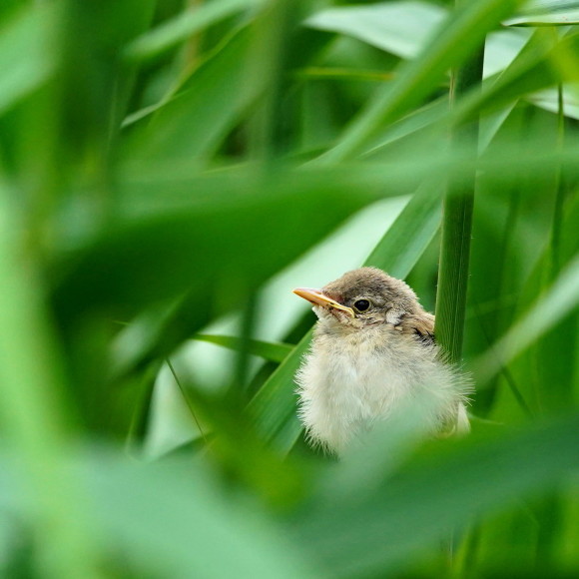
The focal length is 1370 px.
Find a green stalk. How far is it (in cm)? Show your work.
Position in the image: (457, 225)
Edges: (448, 356), (457, 3)
Size in pixels = √((457 − 448)² + (356 − 3)²) = 353 px
True size ≈ 9.8 cm
Distance = focal length × true size / size in pixels = 1370 × 9.8 / 353 = 38.0 cm
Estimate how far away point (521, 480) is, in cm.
27.8
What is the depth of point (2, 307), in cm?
25.8
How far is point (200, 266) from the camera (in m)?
0.28
